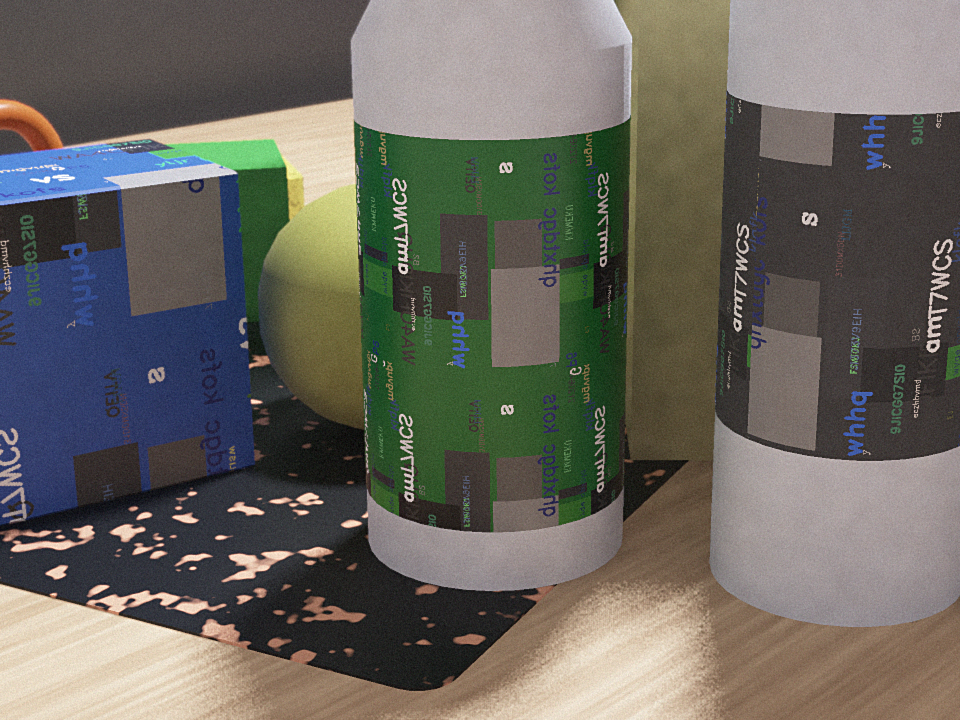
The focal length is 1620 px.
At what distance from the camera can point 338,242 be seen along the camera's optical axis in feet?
1.46

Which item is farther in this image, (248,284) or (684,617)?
(248,284)

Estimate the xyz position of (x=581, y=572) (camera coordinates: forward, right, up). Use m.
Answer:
(0.385, 0.024, -0.051)

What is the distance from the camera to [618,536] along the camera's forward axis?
398 mm

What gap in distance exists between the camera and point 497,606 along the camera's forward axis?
371 millimetres

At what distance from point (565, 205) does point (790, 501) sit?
0.08 m

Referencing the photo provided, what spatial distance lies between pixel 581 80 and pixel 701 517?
129 millimetres

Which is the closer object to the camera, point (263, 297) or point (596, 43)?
point (596, 43)

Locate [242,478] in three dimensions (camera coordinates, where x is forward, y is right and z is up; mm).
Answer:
(446, -66, -33)

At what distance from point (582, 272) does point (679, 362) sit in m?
0.09

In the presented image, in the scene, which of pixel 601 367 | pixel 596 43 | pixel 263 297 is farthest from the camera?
pixel 263 297

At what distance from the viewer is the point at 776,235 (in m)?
0.34

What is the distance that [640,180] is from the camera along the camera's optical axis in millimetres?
431

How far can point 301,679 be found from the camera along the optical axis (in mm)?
342

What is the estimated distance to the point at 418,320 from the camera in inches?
14.29

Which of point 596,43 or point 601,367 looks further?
point 601,367

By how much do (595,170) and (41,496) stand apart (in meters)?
0.17

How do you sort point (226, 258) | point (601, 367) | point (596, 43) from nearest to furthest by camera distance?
point (596, 43)
point (601, 367)
point (226, 258)

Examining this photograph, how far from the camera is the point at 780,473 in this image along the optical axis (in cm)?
35.7

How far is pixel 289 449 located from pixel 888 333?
19.2 centimetres

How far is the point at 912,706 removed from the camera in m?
0.33

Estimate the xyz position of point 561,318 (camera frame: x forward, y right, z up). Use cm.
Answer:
(36.2, 1.8, 0.9)

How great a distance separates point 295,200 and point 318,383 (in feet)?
0.86
